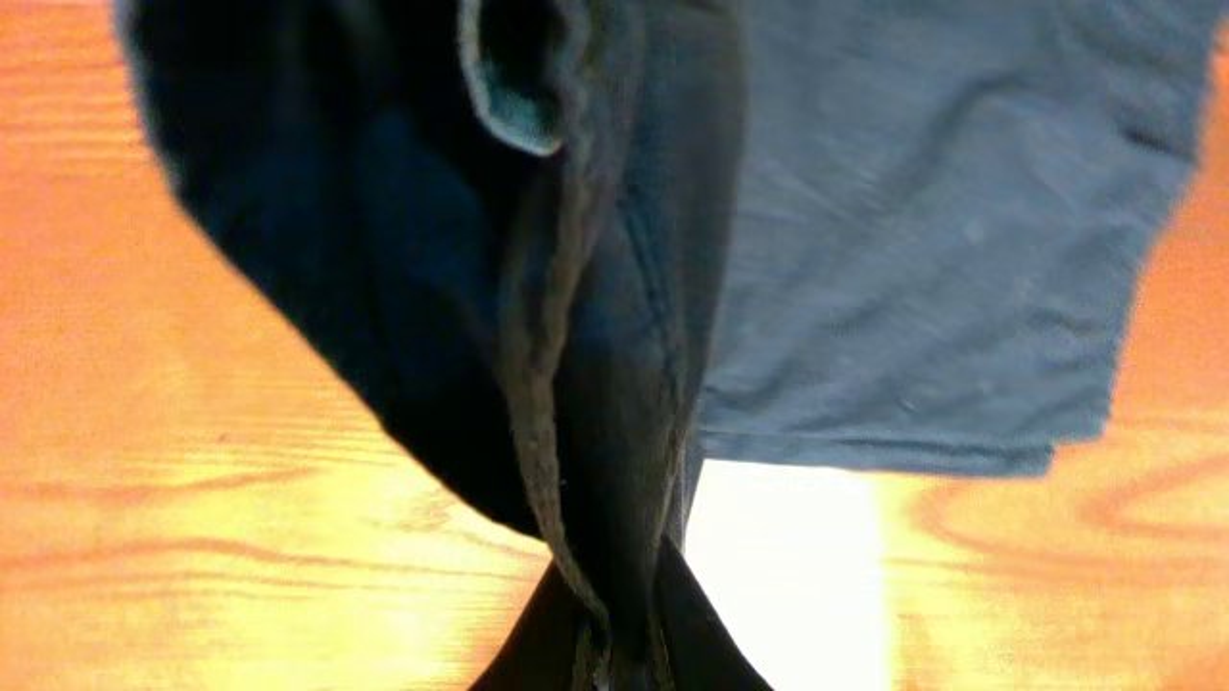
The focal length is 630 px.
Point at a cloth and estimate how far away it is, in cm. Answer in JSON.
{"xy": [974, 133], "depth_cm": 29.9}
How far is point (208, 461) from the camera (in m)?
0.390
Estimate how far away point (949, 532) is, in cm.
36.4
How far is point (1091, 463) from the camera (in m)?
0.345
